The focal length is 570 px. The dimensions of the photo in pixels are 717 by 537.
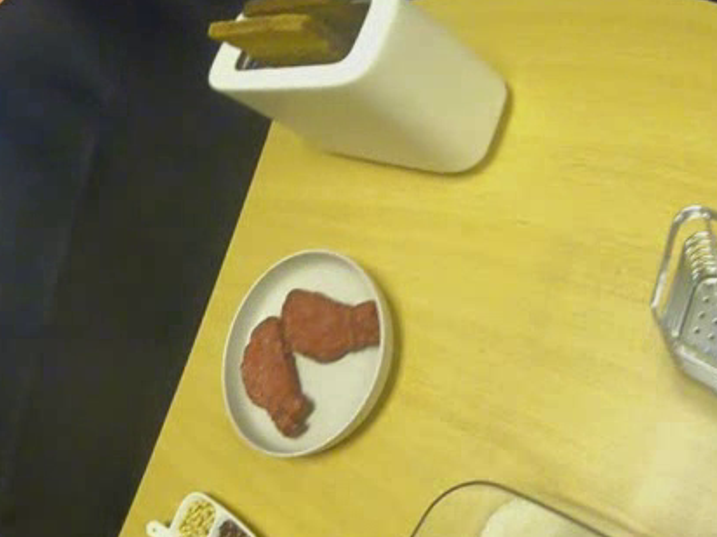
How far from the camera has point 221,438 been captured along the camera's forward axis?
0.57m

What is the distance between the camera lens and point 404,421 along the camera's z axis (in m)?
0.44

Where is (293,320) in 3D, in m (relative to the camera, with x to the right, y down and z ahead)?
(-0.064, 0.058, 0.538)

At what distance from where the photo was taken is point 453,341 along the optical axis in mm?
444

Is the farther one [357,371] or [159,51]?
[159,51]

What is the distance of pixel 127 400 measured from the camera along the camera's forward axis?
0.69 meters

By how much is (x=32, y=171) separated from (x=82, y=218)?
0.10 m

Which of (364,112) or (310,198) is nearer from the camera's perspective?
(364,112)

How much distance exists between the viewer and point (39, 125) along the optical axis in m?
0.62

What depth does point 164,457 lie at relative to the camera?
61.8 cm

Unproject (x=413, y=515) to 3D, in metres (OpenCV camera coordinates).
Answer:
(0.055, 0.206, 0.399)

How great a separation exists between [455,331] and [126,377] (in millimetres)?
475

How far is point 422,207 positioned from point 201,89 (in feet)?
1.48

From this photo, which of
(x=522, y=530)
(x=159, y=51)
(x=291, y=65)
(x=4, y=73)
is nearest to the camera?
(x=522, y=530)

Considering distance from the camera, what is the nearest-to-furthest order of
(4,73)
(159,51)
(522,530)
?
(522,530)
(4,73)
(159,51)

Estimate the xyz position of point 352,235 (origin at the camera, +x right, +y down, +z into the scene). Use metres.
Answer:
(-0.005, -0.036, 0.556)

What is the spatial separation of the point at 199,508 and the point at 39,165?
1.682 ft

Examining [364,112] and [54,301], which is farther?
[54,301]

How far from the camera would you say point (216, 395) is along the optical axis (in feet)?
1.97

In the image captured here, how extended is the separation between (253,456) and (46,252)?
383mm

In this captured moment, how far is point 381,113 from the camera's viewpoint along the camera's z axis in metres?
0.40

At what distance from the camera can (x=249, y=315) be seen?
0.57 m

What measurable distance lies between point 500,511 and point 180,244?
572 mm
